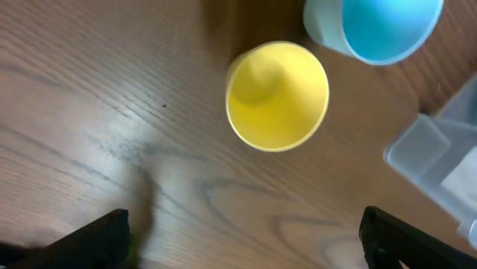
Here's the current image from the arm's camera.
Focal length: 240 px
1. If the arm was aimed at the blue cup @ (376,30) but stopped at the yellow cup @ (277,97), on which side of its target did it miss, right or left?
left
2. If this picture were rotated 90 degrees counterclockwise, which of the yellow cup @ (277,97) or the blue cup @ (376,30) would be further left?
the blue cup
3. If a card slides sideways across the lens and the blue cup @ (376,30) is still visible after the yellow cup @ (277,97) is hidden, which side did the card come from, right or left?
left
